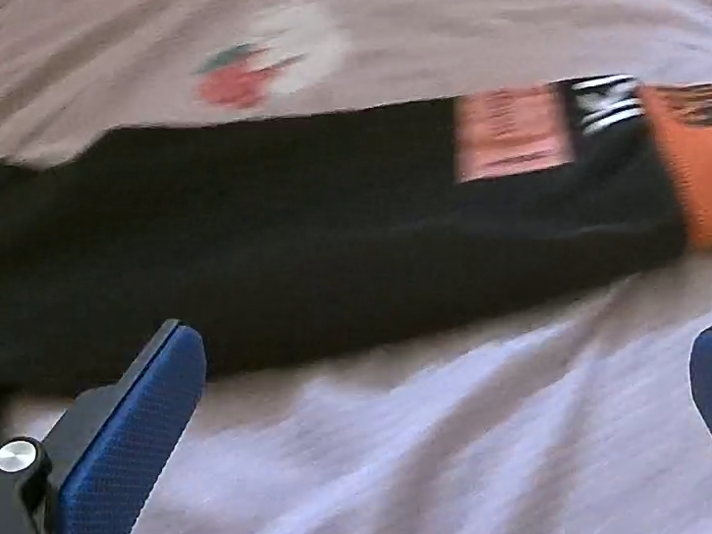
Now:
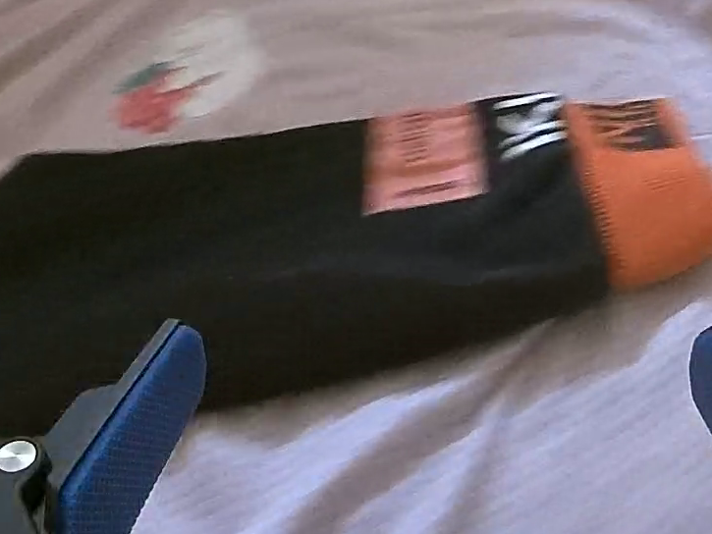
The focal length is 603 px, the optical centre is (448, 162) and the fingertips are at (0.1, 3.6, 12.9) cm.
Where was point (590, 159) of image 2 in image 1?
[666, 133]
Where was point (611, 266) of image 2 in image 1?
[688, 227]
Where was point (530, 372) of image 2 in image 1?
[620, 320]
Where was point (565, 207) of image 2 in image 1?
[644, 175]
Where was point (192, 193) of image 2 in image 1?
[282, 166]
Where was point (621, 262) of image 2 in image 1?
[696, 224]
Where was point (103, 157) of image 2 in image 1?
[190, 131]
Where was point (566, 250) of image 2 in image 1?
[647, 213]
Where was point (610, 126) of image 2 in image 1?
[680, 105]
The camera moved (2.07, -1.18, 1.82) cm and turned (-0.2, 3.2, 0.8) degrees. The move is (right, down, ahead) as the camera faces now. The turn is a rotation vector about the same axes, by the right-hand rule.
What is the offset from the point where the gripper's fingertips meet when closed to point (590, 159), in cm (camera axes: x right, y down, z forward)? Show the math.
Match in image 1: (666, 133)
Lens distortion: too large to triangulate
Depth ~ 20.3 cm
Right of the camera = (x - centre x) * depth / focal length = (590 - 448) * 20.3 / 603 = 4.8 cm
Down from the camera = (y - centre y) * depth / focal length = (159 - 162) * 20.3 / 603 = -0.1 cm
From the fingertips = (right, down, depth) - fingertips = (4.8, -0.1, 20.3) - (0.1, 3.6, 12.9) = (4.7, -3.7, 7.4) cm
Between the fingers? no
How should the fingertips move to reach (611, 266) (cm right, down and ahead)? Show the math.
Match in image 1: (688, 227)
Lens distortion: large, but it mostly cancels out here
Corrected for the turn = (688, 227) rotated by (0.2, -3.2, -0.8) degrees = (651, 221)
Disparity in y = 221 - 266 = -45 px
Pixels from centre = 221 - 162 = 59 px
Depth = (focal length * move down - pixels from centre * move ahead) / disparity = (603 * (-1.18) - 59 * 1.82) / (-45) = (-711.54 - 107.38) / (-45) = -818.92 / (-45) = 18.2 cm
Right of the camera ~ 5.1 cm
Down from the camera ~ 3.3 cm
From the fingertips = (right, down, depth) - fingertips = (5.1, 3.3, 18.2) - (0.1, 3.6, 12.9) = (5.0, -0.3, 5.3) cm
Between the fingers? no
